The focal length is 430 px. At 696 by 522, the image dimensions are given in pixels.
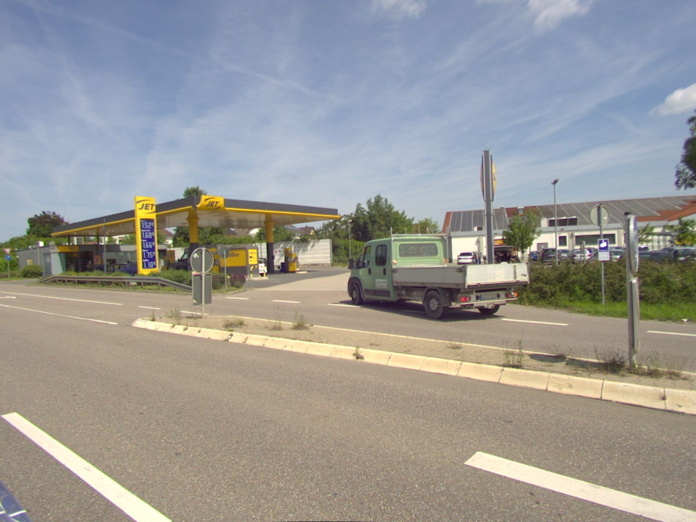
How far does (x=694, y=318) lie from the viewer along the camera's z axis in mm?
10329

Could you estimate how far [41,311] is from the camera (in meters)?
14.9

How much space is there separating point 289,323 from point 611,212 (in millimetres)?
10017

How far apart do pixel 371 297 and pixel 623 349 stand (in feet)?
24.7

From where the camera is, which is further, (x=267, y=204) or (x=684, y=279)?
(x=267, y=204)

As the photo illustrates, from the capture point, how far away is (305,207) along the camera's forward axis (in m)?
39.0

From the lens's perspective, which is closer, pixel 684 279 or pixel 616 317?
pixel 616 317

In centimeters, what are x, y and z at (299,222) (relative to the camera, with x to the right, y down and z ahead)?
(-498, -375, 4358)

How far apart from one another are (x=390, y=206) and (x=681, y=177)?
2524 inches

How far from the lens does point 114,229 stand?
40.9 metres

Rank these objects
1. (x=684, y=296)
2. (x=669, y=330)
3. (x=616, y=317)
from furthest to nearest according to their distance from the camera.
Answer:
(x=684, y=296) > (x=616, y=317) > (x=669, y=330)

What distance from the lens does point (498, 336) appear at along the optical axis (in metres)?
8.38

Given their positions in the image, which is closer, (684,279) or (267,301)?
(684,279)

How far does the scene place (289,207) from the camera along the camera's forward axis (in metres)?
37.7

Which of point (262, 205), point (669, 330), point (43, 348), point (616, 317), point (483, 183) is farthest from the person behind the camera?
point (262, 205)

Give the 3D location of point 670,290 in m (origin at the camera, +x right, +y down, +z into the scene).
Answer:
(8.96, 0.79, 12.54)

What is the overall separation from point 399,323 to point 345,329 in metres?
1.58

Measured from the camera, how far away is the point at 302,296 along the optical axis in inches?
755

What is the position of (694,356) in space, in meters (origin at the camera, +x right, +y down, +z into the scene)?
(5.02, 1.34, 6.58)

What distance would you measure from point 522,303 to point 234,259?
25088 millimetres

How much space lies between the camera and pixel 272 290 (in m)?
23.5

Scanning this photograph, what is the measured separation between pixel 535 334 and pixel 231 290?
16.0 m

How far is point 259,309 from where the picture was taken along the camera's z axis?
46.3ft
